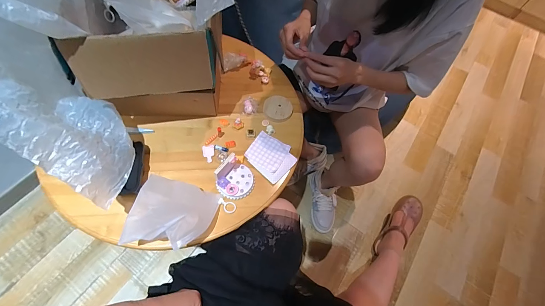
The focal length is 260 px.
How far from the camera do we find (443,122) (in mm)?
1261

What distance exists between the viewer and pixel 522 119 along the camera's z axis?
4.203ft

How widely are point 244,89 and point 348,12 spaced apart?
0.300 m

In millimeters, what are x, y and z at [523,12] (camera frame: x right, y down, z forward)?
(1500, -840, 1557)

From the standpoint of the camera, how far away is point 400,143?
3.940 ft

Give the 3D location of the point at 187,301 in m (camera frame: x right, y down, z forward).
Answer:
(-0.123, 0.215, 0.378)

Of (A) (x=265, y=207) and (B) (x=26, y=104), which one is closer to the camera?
(B) (x=26, y=104)

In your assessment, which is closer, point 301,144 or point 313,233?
point 301,144

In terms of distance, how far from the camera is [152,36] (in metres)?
0.391

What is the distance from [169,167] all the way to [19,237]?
2.661 ft

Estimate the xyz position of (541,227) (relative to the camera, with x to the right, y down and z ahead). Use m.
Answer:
(1.082, 0.299, 1.050)

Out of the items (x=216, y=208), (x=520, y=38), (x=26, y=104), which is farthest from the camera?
(x=520, y=38)

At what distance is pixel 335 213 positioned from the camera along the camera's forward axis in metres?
1.030

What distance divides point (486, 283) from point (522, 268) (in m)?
0.147

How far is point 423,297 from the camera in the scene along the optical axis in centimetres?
92.0

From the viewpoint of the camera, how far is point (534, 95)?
1405mm

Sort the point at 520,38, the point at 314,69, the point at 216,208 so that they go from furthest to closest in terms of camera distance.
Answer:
1. the point at 520,38
2. the point at 314,69
3. the point at 216,208

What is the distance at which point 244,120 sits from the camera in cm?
60.9

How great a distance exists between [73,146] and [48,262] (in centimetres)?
75.8

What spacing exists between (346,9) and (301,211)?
702 millimetres

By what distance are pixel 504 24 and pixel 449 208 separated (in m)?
1.327

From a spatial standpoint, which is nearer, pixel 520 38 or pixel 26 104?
pixel 26 104

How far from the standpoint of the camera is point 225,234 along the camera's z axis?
1.626 ft
